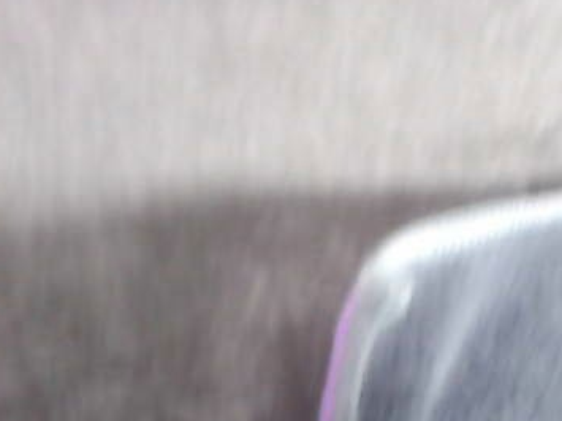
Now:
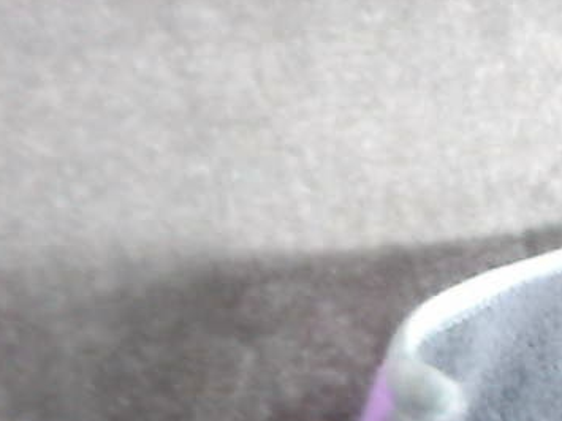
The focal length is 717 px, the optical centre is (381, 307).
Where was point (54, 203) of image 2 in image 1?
[93, 132]
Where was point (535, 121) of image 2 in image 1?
[545, 74]
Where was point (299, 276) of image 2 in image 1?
[312, 209]
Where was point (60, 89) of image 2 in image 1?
[100, 29]
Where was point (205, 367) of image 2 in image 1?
[223, 286]
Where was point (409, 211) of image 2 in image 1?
[417, 154]
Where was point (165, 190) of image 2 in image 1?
[191, 125]
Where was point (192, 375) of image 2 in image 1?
[212, 293]
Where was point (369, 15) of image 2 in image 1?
out of view
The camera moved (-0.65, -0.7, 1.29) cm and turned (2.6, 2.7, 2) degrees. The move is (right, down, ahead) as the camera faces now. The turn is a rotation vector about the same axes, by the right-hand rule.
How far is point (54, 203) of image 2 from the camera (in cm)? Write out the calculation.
Match in image 1: (93, 132)
Lens distortion: small
Without the rotation = (93, 132) rotated by (-2.6, -2.7, -2) degrees = (51, 174)
Disparity in y = 174 - 203 = -29 px
Pixels from centre = 174 - 307 = -133 px
Depth = (focal length * move down - pixels from centre * move ahead) / disparity = (717 * (-0.7) - (-133) * 1.29) / (-29) = (-501.9 - (-171.57)) / (-29) = -330.33 / (-29) = 11.4 cm
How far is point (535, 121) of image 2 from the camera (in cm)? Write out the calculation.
Match in image 1: (545, 74)
Lens distortion: small
Without the rotation = (545, 74) rotated by (-2.6, -2.7, -2) degrees = (500, 107)
Disparity in x = 500 - 535 = -35 px
Pixels from centre = 500 - 381 = 119 px
Depth = (focal length * move right - pixels from centre * move ahead) / disparity = (717 * (-0.65) - 119 * 1.29) / (-35) = (-466.05 - 153.51) / (-35) = -619.56 / (-35) = 17.7 cm
